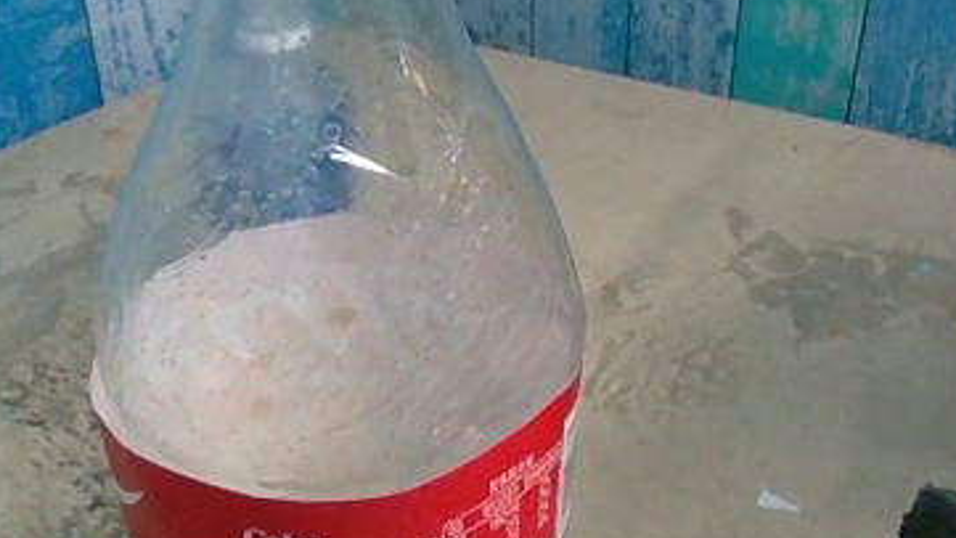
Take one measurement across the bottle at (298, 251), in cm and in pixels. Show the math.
True span ≈ 6.3 cm
Endpoints: (107, 251), (568, 251)
Apparent span = 568 − 107 = 461 px
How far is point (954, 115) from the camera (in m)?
0.655
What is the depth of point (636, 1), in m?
0.754
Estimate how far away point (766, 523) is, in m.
0.344
